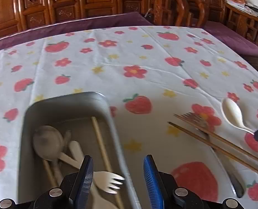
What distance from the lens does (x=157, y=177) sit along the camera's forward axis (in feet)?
0.298

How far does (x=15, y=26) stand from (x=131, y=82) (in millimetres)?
1142

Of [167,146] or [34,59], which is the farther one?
[34,59]

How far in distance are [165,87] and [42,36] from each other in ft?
2.766

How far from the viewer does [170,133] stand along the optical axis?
270mm

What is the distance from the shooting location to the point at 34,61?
42.4 centimetres

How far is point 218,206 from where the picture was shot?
68 mm

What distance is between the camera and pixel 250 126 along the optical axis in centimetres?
28.8

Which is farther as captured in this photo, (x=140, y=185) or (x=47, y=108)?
(x=47, y=108)

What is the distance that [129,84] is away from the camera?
13.91 inches

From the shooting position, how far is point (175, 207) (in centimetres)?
7.0

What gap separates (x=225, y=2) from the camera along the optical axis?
4.045 ft

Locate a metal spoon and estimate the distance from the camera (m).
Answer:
[48, 142], 0.207 m

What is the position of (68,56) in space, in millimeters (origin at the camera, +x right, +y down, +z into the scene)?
(-161, -132, 435)

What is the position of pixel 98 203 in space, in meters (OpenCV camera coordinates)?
(-0.035, 0.117, 0.177)

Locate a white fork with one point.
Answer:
(111, 181)

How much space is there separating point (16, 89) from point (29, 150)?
0.702 ft

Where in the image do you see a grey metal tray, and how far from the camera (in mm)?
[27, 128], 208 mm

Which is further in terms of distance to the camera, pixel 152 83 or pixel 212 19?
pixel 212 19

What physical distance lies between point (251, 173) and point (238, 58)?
0.450m
